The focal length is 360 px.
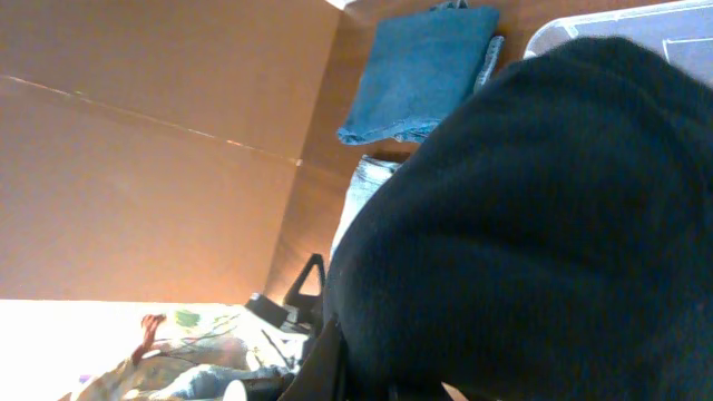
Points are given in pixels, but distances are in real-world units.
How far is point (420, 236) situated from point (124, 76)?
0.836 m

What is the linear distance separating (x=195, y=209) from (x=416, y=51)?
0.604 m

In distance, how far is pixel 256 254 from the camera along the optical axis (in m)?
0.967

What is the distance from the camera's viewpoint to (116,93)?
720 mm

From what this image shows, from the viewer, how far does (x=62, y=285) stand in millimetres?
748

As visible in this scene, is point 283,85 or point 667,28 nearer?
point 667,28

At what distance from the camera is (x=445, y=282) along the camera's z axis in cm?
7.9

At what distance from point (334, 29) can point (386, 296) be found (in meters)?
0.993

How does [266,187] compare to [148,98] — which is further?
[266,187]

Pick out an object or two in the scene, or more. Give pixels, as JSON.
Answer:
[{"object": "black garment", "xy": [535, 223]}]

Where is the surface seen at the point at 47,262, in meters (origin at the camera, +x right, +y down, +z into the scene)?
(-0.618, 0.128, 0.722)

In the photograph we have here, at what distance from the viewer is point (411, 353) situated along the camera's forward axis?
0.225ft

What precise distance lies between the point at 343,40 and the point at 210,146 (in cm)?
42.3

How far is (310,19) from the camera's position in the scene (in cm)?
91.1

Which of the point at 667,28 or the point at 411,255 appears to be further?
the point at 667,28

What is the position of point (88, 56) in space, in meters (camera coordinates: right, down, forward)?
(-0.505, -0.273, 0.683)

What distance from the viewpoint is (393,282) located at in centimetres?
7.9

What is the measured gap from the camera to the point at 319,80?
3.149 ft
